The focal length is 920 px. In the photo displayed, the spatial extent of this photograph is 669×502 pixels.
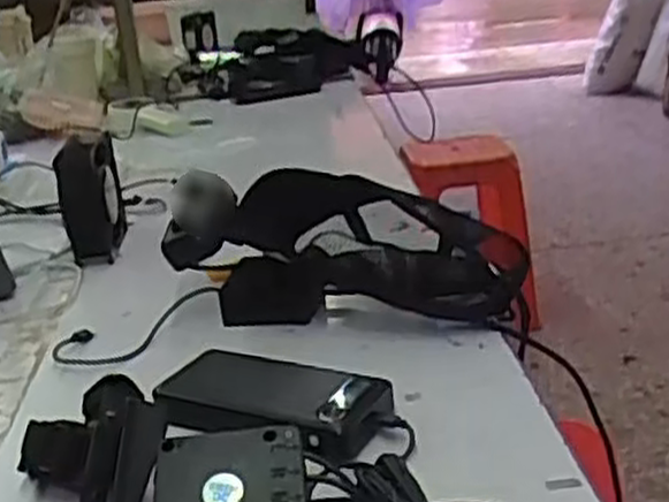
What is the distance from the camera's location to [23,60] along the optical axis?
2.202 m

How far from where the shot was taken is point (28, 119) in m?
1.732

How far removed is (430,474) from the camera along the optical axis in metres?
0.544

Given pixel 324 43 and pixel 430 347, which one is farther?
pixel 324 43

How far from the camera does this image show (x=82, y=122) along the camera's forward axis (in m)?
1.762

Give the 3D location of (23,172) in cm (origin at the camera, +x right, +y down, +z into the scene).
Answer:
(-45.5, -11.6, 134.0)

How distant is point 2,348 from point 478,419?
17.16 inches

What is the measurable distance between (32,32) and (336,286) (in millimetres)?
1792

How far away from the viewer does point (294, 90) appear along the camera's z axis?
1862mm

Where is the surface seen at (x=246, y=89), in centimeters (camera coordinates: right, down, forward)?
(-19.4, -35.8, 203.0)

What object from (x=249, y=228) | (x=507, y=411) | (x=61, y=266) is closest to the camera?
(x=507, y=411)

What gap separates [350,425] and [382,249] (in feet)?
0.733

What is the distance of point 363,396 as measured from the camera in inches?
23.53

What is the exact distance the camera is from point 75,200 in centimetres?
100.1

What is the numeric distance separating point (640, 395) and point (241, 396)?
1.578m

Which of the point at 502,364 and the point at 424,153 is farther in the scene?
the point at 424,153

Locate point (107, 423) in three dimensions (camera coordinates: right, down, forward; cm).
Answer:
(-13.0, 9.8, 52.4)

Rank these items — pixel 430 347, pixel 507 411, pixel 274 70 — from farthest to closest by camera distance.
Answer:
pixel 274 70, pixel 430 347, pixel 507 411

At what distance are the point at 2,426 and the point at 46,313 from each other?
0.223 metres

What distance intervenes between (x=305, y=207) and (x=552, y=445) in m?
0.345

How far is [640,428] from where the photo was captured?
6.174 ft

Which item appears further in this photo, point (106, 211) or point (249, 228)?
point (106, 211)

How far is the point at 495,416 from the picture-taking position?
611 mm
